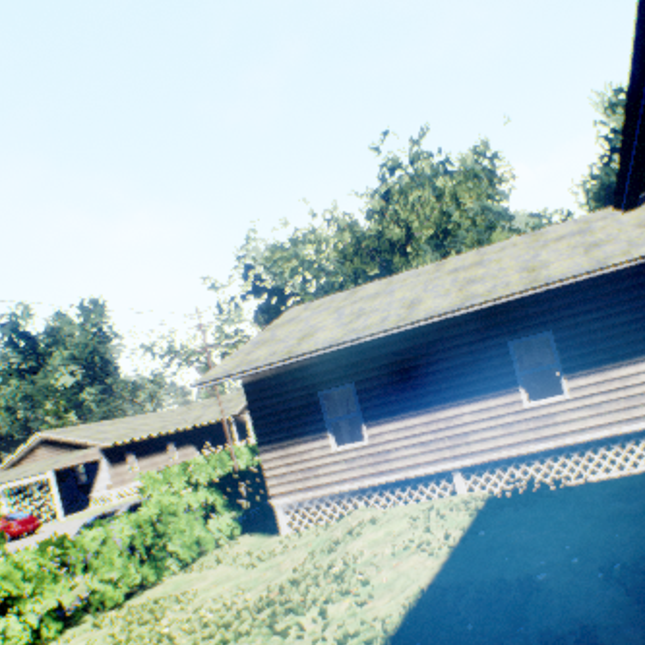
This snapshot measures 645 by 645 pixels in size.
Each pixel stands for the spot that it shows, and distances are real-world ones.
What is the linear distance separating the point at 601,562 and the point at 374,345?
959 cm

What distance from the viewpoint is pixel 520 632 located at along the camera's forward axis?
199 inches

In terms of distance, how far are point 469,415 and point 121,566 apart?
8514 mm

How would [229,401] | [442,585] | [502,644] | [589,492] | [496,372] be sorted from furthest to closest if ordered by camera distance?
[229,401]
[496,372]
[589,492]
[442,585]
[502,644]

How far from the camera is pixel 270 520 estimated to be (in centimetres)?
2018

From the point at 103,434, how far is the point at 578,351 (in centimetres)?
4501

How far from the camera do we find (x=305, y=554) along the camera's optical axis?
1139 cm

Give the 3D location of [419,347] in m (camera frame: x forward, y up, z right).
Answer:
(14.86, -0.65, 2.40)

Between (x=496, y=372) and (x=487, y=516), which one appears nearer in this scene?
(x=487, y=516)

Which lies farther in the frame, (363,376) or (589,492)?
(363,376)

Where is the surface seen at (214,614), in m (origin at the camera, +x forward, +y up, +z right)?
(9.79, -4.66, -1.68)

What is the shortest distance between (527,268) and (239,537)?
37.4ft

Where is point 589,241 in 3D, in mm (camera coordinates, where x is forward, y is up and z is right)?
(14573, 1962, 6545)

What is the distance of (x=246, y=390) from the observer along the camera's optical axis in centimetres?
1684

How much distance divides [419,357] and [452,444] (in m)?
2.25

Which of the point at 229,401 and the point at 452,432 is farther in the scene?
the point at 229,401

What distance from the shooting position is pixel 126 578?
1399cm

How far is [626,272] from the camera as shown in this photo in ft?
42.3

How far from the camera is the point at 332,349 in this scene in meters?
14.5

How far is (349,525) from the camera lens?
11794mm

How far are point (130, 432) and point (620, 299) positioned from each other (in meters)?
46.2

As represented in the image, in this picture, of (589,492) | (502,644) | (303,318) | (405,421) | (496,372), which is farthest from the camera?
(303,318)

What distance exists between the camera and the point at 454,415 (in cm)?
1444
